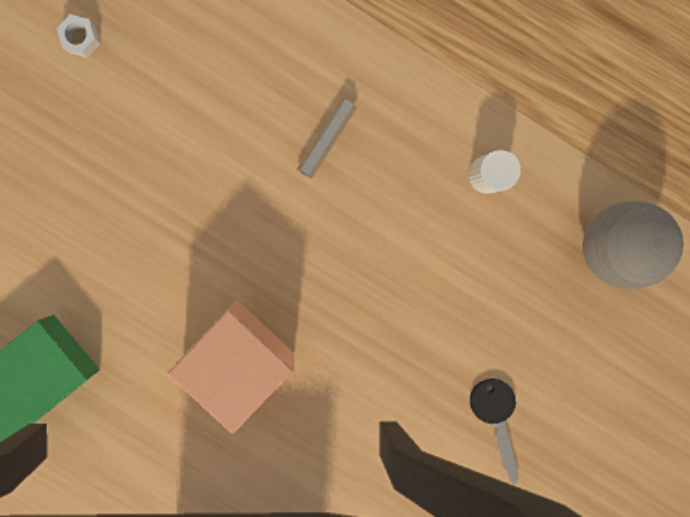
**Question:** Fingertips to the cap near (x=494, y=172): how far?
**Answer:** 188 mm.

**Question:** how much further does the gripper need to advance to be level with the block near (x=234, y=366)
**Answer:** 103 mm.

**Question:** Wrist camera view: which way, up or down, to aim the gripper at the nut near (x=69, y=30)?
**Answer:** Up.

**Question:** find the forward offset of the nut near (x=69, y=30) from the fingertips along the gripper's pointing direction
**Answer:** 141 mm.

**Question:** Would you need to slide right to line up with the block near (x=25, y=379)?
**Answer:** No.

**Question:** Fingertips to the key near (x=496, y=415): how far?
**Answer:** 189 mm.

